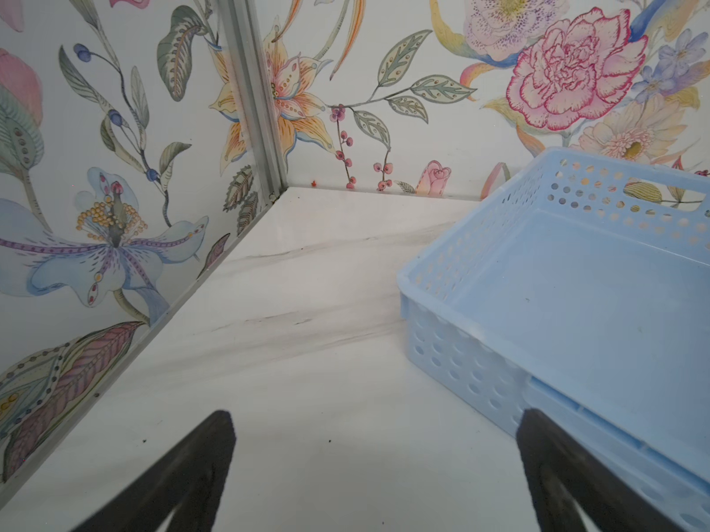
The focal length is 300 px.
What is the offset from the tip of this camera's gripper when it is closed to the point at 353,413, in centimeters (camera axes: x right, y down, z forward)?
(-0.7, 4.7, 11.4)

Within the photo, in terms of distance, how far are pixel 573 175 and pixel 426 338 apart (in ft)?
1.03

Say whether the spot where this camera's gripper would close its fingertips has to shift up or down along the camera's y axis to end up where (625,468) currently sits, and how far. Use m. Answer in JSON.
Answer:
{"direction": "down", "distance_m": 0.039}

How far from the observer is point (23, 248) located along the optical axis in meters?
0.25

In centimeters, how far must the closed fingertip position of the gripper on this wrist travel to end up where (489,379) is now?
10.4

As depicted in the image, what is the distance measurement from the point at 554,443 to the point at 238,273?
318 millimetres

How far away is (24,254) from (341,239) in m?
0.27

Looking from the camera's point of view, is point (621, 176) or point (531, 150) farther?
point (531, 150)

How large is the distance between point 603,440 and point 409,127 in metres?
0.42

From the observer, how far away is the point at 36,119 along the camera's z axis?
24.4 centimetres

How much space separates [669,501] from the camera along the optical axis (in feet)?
0.40

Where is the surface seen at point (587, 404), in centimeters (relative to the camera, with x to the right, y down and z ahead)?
(10.0, 5.6, 12.2)

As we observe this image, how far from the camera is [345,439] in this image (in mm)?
198

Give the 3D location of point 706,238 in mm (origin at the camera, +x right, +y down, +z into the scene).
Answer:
(376, -28, 289)

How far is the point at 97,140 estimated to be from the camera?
284mm

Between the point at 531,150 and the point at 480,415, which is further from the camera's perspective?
the point at 531,150

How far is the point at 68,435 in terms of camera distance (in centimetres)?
21.8

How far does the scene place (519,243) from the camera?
33.9 cm

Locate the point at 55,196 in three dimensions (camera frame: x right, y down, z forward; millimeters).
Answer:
(-244, -54, 262)

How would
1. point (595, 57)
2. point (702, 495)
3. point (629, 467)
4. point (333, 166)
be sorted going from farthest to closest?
point (333, 166) > point (595, 57) > point (629, 467) > point (702, 495)

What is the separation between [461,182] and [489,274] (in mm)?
223

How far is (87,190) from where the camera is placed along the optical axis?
0.28m

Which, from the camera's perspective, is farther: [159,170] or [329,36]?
[329,36]

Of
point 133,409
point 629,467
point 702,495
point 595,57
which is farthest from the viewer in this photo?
point 595,57

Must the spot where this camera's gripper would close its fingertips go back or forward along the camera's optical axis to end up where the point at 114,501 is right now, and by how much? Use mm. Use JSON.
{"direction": "back", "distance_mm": 30}

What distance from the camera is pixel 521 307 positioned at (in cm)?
26.8

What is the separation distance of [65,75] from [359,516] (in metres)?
0.37
